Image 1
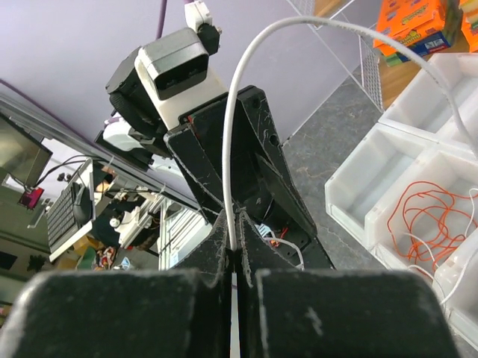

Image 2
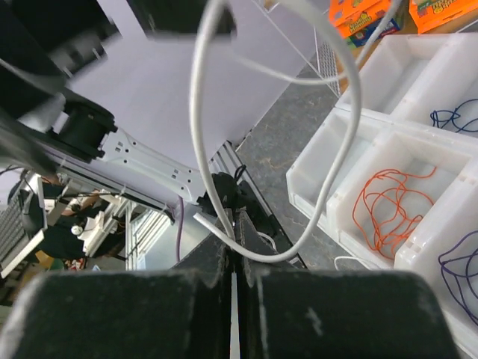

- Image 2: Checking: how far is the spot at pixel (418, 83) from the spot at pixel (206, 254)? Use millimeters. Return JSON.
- {"estimate_mm": 422}
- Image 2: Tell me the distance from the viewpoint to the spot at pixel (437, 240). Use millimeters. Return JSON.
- {"estimate_mm": 303}
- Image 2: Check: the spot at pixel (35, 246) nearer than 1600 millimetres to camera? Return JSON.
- {"estimate": true}
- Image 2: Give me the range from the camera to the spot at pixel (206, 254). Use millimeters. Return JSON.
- {"estimate_mm": 89}
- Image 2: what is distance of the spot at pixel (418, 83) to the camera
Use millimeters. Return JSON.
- {"estimate_mm": 390}
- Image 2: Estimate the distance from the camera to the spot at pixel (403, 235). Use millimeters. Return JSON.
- {"estimate_mm": 393}
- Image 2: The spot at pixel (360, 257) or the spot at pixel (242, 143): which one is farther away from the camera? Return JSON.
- {"estimate": "spot at pixel (242, 143)"}
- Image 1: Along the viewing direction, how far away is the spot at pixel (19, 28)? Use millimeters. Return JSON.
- {"estimate_mm": 657}
